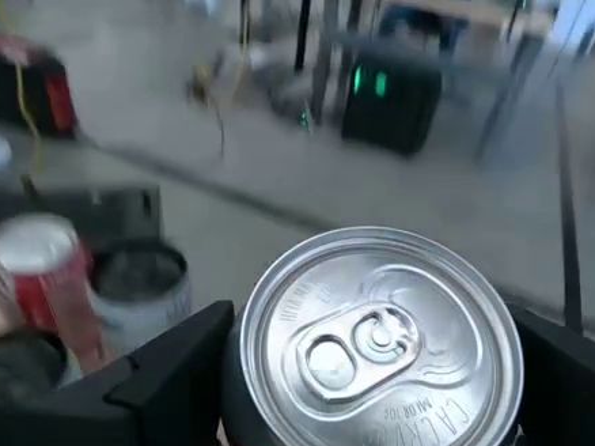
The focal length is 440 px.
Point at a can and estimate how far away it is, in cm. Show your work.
Location: (375, 373)
Edge pixels: (224, 358), (522, 358)
Size in pixels = 522 − 224 = 298 px
Actual size ≈ 5.7 cm
Distance = focal length × actual size ÷ size in pixels = 440 × 5.7 ÷ 298 = 8.4 cm
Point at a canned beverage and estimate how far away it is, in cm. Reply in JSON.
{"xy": [139, 279], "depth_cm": 25.1}
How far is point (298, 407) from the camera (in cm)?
7.7
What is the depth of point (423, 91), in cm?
254.4
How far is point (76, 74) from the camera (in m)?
2.98
